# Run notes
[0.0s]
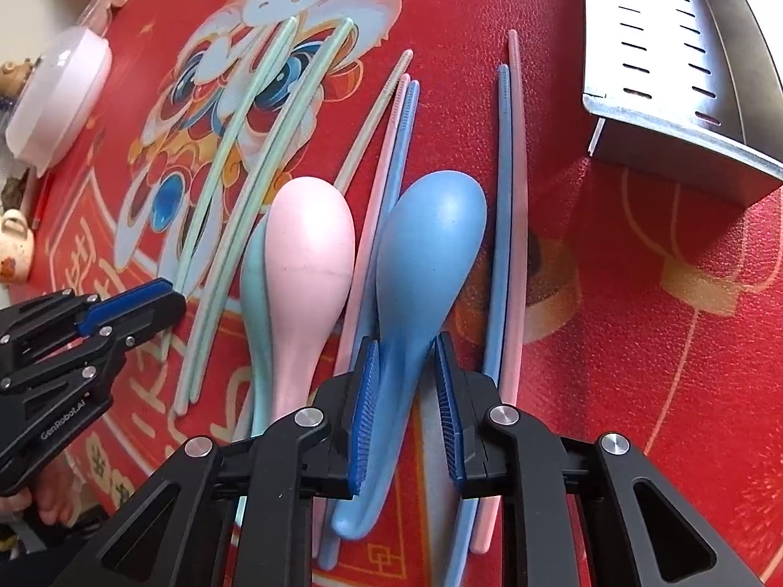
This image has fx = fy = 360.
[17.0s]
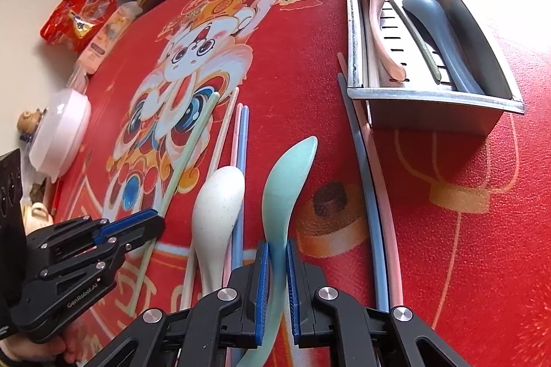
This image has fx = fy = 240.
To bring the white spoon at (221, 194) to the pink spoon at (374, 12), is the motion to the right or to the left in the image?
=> right
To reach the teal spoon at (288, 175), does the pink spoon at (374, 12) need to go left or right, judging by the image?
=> left
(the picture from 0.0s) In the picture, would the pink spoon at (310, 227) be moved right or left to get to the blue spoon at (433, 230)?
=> right
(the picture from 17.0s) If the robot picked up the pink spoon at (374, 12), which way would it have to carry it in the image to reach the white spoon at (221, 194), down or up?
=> down
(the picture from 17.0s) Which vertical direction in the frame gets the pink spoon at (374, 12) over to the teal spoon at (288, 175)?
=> down
